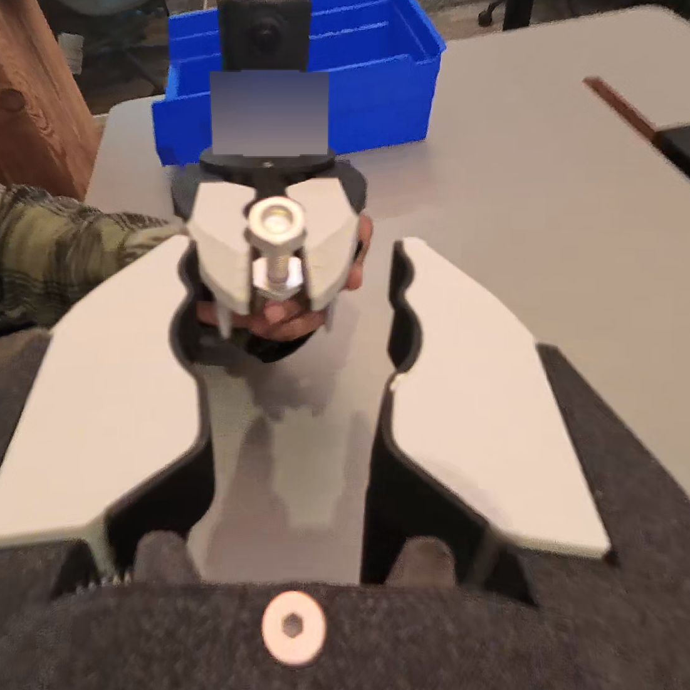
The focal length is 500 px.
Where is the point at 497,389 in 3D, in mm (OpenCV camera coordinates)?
(24, 6, 86)

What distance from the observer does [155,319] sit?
0.092 metres

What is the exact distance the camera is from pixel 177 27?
1.832 ft

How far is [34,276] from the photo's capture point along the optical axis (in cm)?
36.7

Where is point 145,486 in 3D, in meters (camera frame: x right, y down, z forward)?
(-0.027, 0.018, 0.067)

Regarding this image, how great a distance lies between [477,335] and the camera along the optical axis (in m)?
0.097

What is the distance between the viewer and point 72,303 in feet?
1.204

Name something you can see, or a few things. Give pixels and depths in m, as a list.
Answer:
- bolt (276, 262): 0.159 m
- grey table (543, 230): 0.444 m
- blue plastic bin (380, 80): 0.452 m
- nut (276, 220): 0.151 m

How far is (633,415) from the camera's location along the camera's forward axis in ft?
1.134

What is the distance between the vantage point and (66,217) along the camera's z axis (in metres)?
0.372

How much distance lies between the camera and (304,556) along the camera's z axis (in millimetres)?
309
